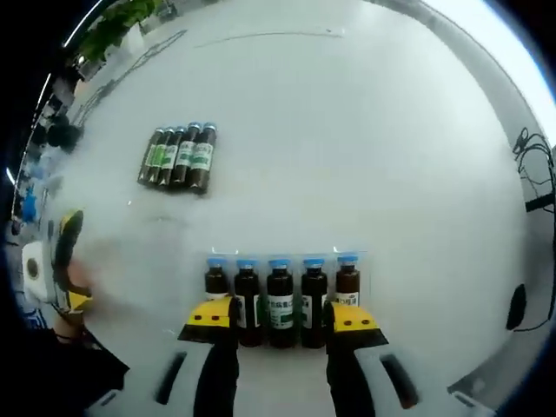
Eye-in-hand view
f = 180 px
**Question:** Is the point at (x=380, y=160) nearer the camera than the point at (x=264, y=337), or is it the reverse?
**Answer:** the point at (x=264, y=337)

**Question:** Measure how much further back the point at (x=180, y=142) is relative to the point at (x=393, y=297). Measure in inches.
**Answer:** around 0.9 inches

**Question:** What depth would a depth sensor at the camera report for the point at (x=390, y=218)? Measure in inches.
**Answer:** around 5.5 inches

**Question:** depth of the point at (x=388, y=257)
Measure in inches.
**Answer:** around 5.3 inches

**Question:** Report the depth value at the point at (x=161, y=131). Measure in inches.
**Answer:** around 6.1 inches

**Question:** Estimate how far the point at (x=390, y=218) lies from the point at (x=264, y=337) in the physical scene. Measure in inches.
**Answer:** around 5.8 inches

